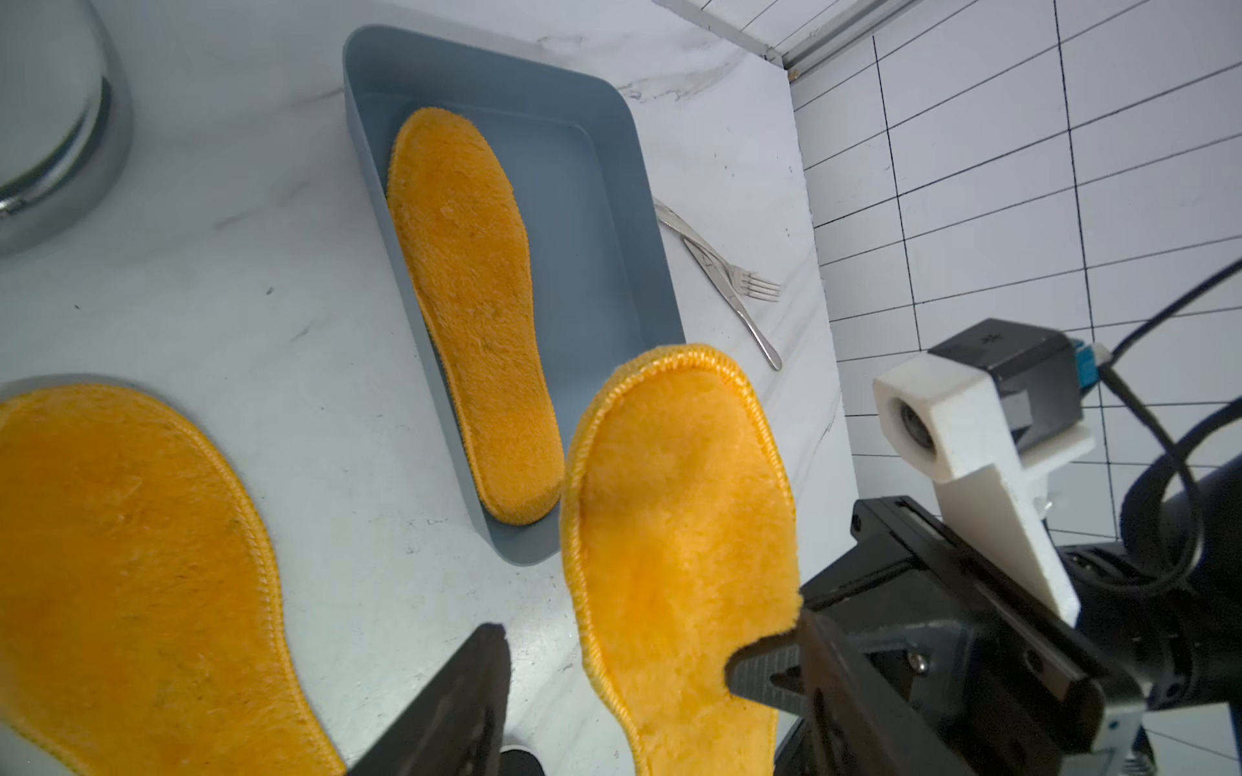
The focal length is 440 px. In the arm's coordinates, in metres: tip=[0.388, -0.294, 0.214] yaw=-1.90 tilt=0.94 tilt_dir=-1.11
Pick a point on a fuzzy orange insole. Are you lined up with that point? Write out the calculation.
Fuzzy orange insole: pixel (679, 537)
Going straight down, the gripper lands at: (389, 532)
Gap right in the image ≈ 0.040 m
Gap up in the image ≈ 0.012 m
Image right, in the arm's axes = (cos(yaw), sin(yaw)) = (cos(-1.90), sin(-1.90)) = (-0.323, -0.946)
Image up, in the arm's axes = (-sin(yaw), cos(yaw)) = (0.946, -0.323)
Move = gap right × image right + gap up × image up = 0.040 × (-0.323, -0.946) + 0.012 × (0.946, -0.323) = (-0.002, -0.042) m
Goal = tip + move = (0.388, -0.294) + (-0.002, -0.042) = (0.386, -0.336) m
Length of the move = √((-0.002)² + (-0.042)²) = 0.042 m
Lined up (within 0.02 m)? 0.042 ≥ 0.02, so no
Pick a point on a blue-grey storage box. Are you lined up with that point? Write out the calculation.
Blue-grey storage box: pixel (554, 119)
Going straight down, the gripper lands at: (389, 532)
Gap right in the image ≈ 0.086 m
Gap up in the image ≈ 0.264 m
Image right, in the arm's axes = (cos(yaw), sin(yaw)) = (cos(-1.90), sin(-1.90)) = (-0.323, -0.946)
Image up, in the arm's axes = (-sin(yaw), cos(yaw)) = (0.946, -0.323)
Move = gap right × image right + gap up × image up = 0.086 × (-0.323, -0.946) + 0.264 × (0.946, -0.323) = (0.222, -0.167) m
Goal = tip + move = (0.388, -0.294) + (0.222, -0.167) = (0.610, -0.461) m
Length of the move = √(0.222² + (-0.167)²) = 0.278 m
Lined up (within 0.02 m)? 0.278 ≥ 0.02, so no
